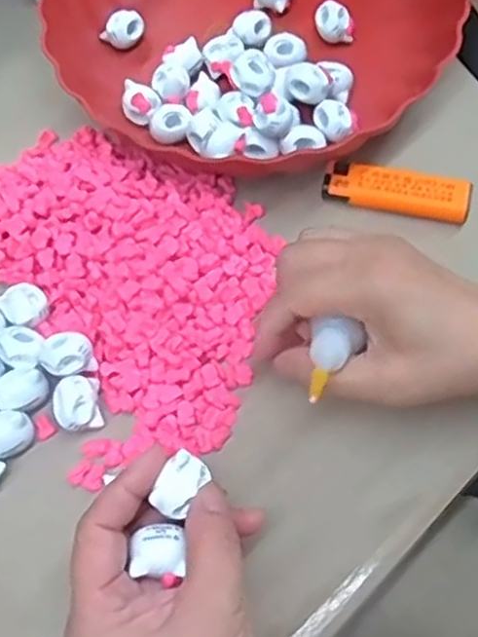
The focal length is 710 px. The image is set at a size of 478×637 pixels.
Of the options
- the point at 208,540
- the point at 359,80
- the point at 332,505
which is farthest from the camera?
the point at 359,80

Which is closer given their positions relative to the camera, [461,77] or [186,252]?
[186,252]

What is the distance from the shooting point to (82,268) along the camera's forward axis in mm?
361

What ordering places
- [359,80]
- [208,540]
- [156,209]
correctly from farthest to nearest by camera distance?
[359,80] → [156,209] → [208,540]

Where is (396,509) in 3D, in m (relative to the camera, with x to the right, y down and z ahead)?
(0.075, 0.091, 0.337)

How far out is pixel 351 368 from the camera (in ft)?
1.01

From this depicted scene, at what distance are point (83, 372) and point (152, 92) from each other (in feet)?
0.58

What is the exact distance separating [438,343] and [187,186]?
0.17 meters

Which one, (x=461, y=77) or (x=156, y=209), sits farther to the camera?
(x=461, y=77)

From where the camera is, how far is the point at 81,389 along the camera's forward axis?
33.7 cm

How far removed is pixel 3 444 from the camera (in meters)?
0.33

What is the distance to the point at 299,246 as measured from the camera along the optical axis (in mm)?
324

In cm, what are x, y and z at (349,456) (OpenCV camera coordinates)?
(5.3, 6.6, 34.2)

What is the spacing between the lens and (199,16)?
0.47 meters

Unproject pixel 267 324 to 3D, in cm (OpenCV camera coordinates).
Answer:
(1.3, 0.3, 31.9)

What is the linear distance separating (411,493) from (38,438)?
0.18 metres

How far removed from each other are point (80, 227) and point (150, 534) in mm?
163

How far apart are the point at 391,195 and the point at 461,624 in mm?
249

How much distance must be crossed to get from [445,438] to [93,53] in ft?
1.03

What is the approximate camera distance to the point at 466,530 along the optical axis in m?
0.43

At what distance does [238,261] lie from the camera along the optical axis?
1.216ft

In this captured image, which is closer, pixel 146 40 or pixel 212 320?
pixel 212 320

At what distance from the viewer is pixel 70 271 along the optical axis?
364mm
